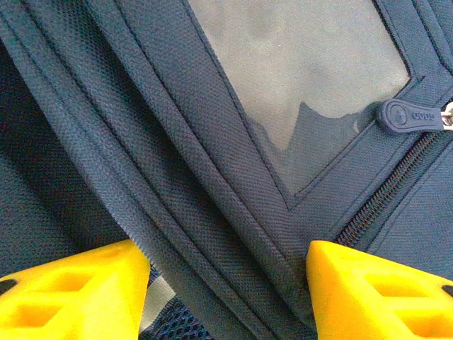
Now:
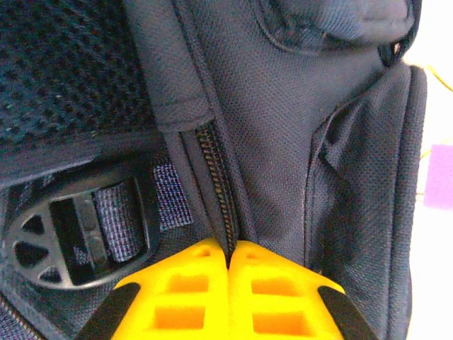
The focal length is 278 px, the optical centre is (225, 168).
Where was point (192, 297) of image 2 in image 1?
on the gripper
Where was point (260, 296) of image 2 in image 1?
on the gripper
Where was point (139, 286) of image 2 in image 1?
on the gripper
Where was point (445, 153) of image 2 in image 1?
out of view
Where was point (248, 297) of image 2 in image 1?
on the gripper
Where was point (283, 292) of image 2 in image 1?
on the gripper
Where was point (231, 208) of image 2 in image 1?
moved
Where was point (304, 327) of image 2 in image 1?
on the gripper
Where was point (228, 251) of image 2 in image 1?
on the gripper
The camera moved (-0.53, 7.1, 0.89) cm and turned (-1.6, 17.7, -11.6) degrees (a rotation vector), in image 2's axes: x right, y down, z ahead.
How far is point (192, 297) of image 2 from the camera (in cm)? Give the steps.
In image 1: it moves with the camera, so can't triangulate
Estimated depth: about 6.0 cm
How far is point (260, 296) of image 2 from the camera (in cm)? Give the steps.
In image 1: it moves with the camera, so can't triangulate
Estimated depth: about 6.0 cm
